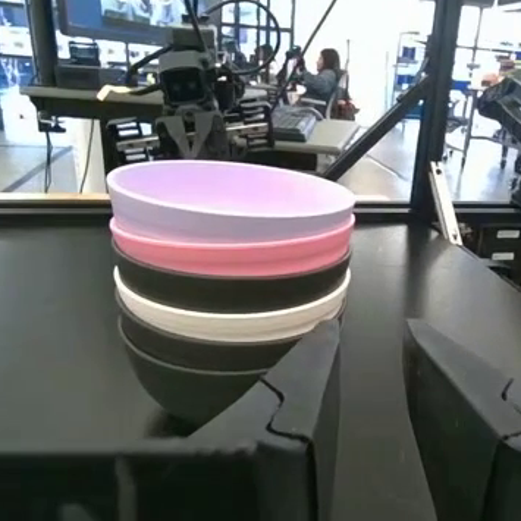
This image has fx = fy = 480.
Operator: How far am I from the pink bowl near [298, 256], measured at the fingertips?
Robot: 0.150 m
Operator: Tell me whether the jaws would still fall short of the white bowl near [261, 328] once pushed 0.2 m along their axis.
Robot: no
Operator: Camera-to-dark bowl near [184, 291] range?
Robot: 0.250 m
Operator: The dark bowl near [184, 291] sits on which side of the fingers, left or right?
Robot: left
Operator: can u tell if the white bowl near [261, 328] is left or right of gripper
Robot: left
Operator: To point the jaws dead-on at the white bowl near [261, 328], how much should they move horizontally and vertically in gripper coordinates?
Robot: left 0.048 m / down 0.067 m
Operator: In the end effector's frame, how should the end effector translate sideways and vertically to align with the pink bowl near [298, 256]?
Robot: left 0.027 m / down 0.029 m
